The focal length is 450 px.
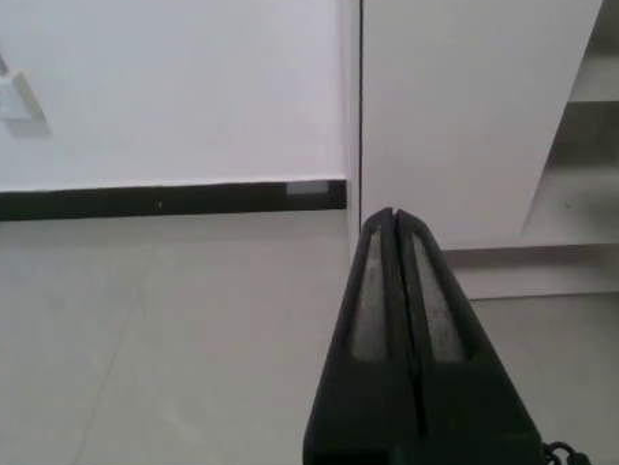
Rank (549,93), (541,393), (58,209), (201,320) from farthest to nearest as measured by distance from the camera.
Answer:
(58,209), (201,320), (541,393), (549,93)

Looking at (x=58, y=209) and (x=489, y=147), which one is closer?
(x=489, y=147)

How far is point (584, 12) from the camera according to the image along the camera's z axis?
404 millimetres

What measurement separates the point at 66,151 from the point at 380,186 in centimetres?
57.0

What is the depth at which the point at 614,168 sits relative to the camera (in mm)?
678

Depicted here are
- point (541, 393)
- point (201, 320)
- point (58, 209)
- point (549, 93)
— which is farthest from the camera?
point (58, 209)

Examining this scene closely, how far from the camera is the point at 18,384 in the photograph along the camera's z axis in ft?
2.155

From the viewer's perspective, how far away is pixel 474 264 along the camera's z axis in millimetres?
707

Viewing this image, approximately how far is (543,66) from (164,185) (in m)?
0.645

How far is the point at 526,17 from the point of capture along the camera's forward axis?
40.8cm

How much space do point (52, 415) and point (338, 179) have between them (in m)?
0.558

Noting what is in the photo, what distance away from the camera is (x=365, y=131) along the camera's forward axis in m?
0.485

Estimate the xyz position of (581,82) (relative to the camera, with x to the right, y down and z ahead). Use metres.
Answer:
(0.337, -0.187, 0.522)

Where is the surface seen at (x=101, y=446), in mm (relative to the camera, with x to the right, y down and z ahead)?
(-261, 271, 582)

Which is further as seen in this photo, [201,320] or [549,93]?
[201,320]

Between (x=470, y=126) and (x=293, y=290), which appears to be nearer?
(x=470, y=126)

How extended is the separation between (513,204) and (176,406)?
0.519 m

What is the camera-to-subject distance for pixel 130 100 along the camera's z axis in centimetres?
74.3

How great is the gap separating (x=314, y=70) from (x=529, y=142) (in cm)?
35.3

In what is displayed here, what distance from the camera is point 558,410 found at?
1.815ft

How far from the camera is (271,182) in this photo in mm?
831

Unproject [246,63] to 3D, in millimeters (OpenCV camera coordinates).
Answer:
(-94, -257, 700)

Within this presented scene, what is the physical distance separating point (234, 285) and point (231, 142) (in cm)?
24.4
